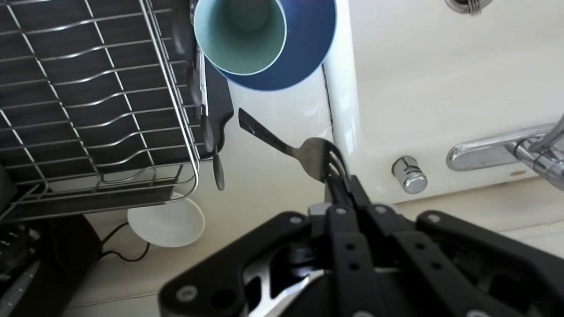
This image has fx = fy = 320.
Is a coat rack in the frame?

no

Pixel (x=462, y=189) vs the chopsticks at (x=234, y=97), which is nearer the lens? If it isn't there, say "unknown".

unknown

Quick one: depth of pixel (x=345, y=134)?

approx. 52.6 centimeters

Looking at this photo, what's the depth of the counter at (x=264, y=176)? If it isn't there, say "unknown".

approx. 57.7 centimeters

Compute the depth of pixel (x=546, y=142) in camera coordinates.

approx. 49.3 centimeters

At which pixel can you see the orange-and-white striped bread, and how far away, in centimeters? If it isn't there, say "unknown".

unknown

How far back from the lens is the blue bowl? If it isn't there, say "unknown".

approx. 43.3 centimeters

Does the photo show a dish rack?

yes

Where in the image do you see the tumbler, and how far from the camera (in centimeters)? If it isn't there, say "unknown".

(x=240, y=38), 42.7 centimeters

